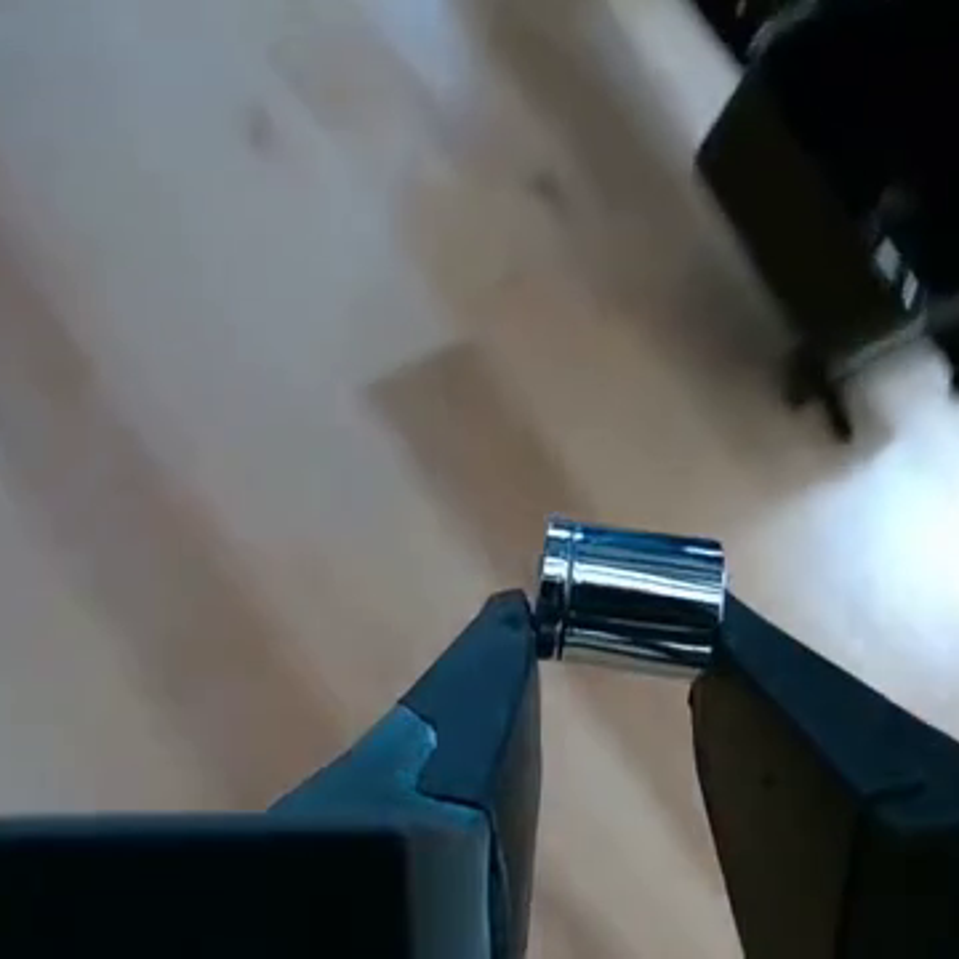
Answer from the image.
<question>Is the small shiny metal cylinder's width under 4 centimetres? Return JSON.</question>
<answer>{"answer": true}</answer>
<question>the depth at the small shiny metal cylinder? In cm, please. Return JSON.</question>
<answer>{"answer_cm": 9.3}</answer>
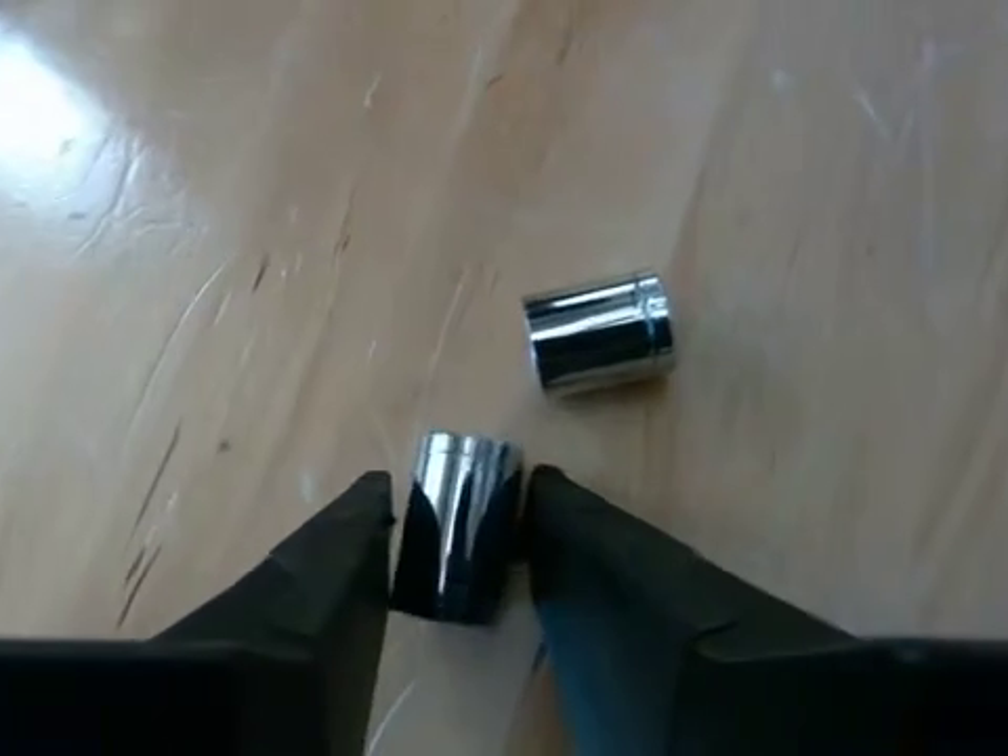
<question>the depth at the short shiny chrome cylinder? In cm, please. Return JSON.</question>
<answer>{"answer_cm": 8.4}</answer>
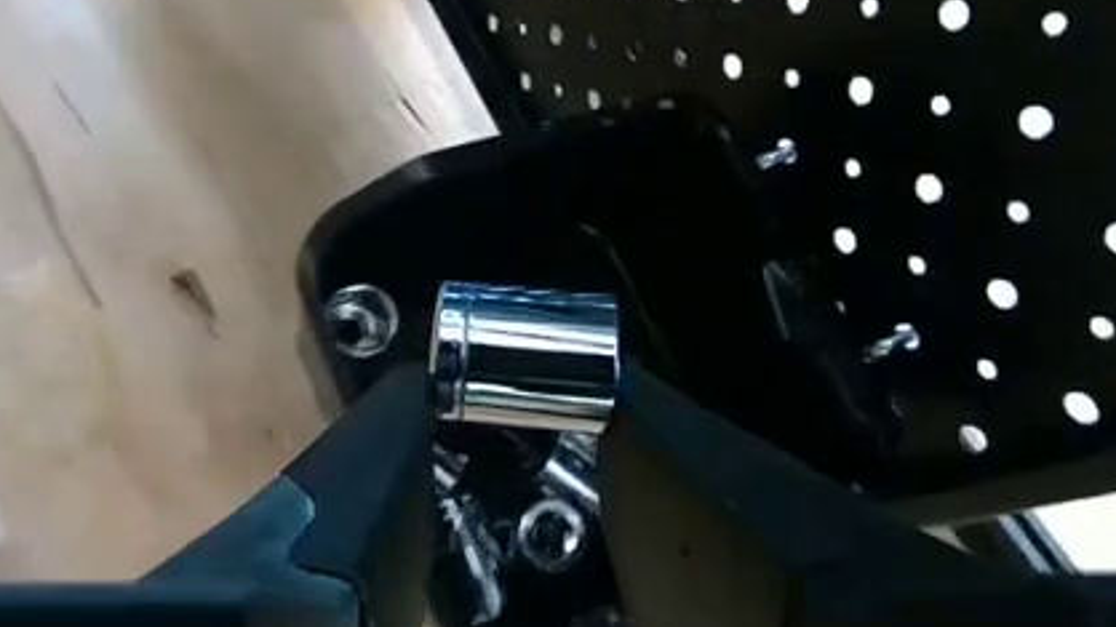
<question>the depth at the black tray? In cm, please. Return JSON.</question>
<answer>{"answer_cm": 20.5}</answer>
